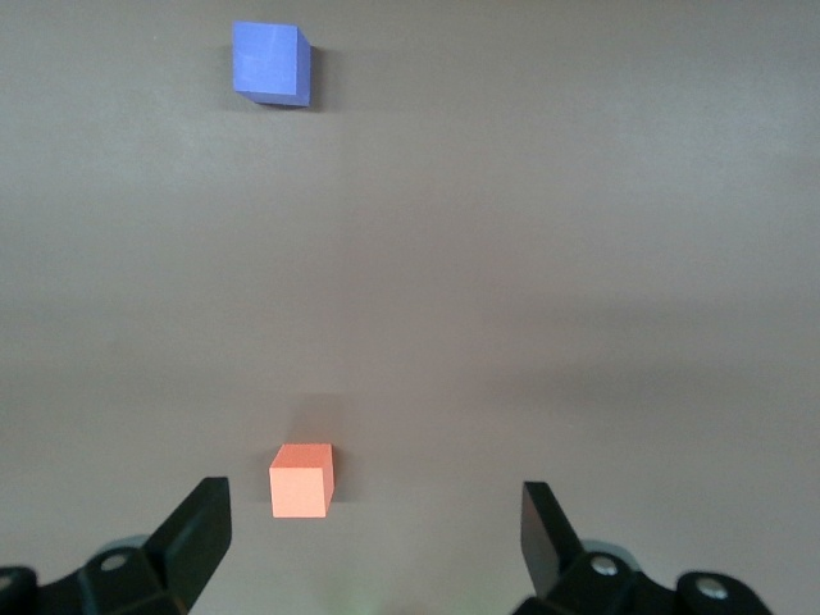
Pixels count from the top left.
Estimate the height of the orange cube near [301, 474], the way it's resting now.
0.059 metres.
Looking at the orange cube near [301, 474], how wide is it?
0.072 metres.
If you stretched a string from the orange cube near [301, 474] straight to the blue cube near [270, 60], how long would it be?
0.429 metres.
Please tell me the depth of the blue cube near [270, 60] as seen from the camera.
0.458 metres.
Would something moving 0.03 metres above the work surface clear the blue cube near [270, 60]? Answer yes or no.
No.
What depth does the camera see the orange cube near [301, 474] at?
0.556 metres.
